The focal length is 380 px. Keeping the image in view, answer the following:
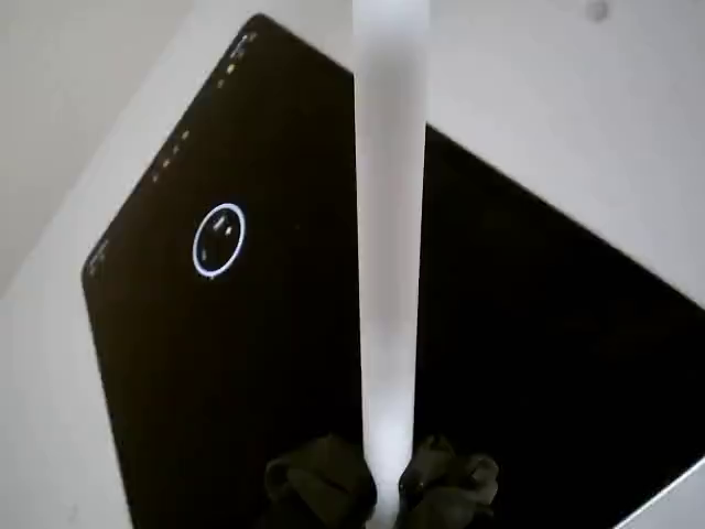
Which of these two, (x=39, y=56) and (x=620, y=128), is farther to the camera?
(x=39, y=56)

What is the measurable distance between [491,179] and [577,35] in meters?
0.059

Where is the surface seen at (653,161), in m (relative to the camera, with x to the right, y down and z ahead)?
(0.097, -0.037, 0.111)

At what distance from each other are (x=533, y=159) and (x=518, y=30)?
57 mm

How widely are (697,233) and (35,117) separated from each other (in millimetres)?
472

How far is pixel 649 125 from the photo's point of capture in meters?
0.114

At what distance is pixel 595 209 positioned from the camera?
11.6 centimetres

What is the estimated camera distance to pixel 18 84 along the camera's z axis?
0.332 m

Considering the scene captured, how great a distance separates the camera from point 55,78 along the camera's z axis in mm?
343

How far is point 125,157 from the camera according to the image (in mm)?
355

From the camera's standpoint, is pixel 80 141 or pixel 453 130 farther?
pixel 80 141

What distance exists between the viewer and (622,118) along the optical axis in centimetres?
11.9

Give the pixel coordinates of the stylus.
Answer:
(389,219)

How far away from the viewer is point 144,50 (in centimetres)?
35.9

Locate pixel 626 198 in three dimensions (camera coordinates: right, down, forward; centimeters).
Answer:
(8.9, -2.6, 11.2)

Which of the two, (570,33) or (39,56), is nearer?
(570,33)

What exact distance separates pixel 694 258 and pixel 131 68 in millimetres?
434

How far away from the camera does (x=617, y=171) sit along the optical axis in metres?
0.115
